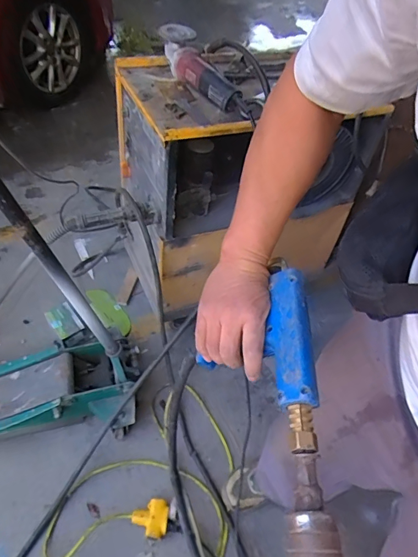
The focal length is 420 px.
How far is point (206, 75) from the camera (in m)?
0.96
